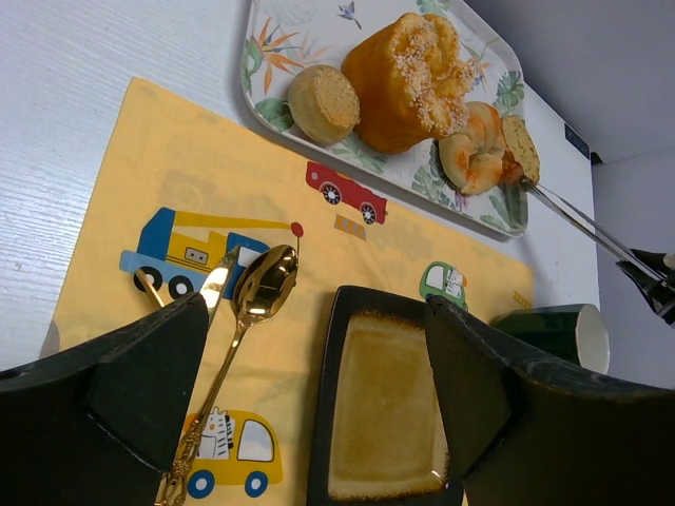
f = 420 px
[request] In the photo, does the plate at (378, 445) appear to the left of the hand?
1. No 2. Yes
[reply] 1
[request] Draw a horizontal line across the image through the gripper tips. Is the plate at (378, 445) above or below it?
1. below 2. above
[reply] 1
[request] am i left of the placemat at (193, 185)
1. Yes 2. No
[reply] 2
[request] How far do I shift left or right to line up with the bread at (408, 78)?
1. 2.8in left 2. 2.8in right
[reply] 2
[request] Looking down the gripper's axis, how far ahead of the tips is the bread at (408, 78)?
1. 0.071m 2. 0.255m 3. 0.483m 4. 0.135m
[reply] 2
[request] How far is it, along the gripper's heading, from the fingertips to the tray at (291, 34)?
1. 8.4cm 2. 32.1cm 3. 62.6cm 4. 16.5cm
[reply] 2
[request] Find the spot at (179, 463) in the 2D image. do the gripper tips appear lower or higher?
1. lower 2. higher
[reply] 2
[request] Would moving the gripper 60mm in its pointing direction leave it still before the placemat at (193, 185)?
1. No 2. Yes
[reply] 2
